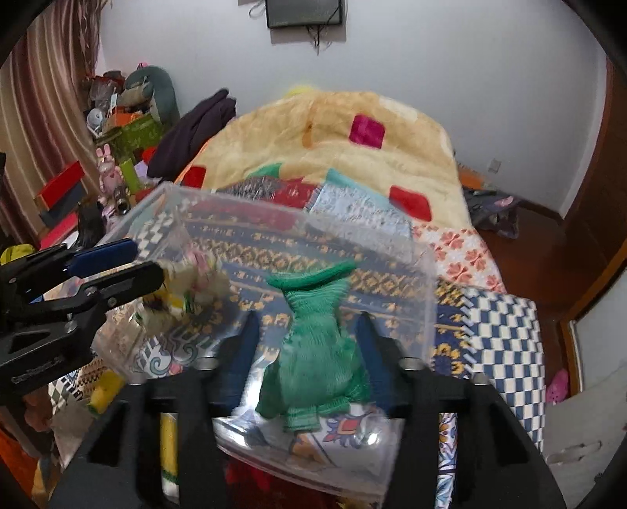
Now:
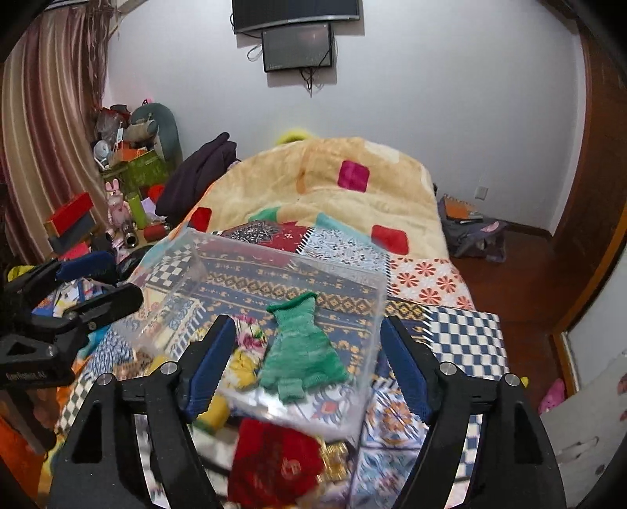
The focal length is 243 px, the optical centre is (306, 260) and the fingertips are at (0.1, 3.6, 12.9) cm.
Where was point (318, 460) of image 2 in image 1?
out of view
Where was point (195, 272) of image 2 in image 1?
[176, 238]
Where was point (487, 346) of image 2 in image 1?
[527, 341]
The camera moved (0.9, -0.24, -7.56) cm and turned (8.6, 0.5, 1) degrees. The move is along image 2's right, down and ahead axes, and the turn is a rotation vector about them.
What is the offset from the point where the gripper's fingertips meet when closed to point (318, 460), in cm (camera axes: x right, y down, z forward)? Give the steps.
In image 1: out of view, so can't triangulate
Depth ≈ 12.7 cm
Right of the camera ≈ 0.8 cm
Down from the camera ≈ 14.1 cm
From the fingertips = (right, down, depth) - fingertips = (0.8, 14.1, 12.7) - (0.1, 3.6, 12.9) = (0.7, 10.5, -0.2) cm
Between the fingers? no
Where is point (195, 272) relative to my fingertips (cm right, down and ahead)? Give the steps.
In image 1: (176, 238)
Lens distortion: too large to triangulate
Depth ≈ 32.4 cm
Right of the camera ≈ -16.0 cm
Down from the camera ≈ 1.8 cm
From the fingertips = (right, down, depth) - fingertips = (-16.0, 1.8, 32.4) - (0.1, 3.6, 12.9) = (-16.1, -1.8, 19.5) cm
Between the fingers? no
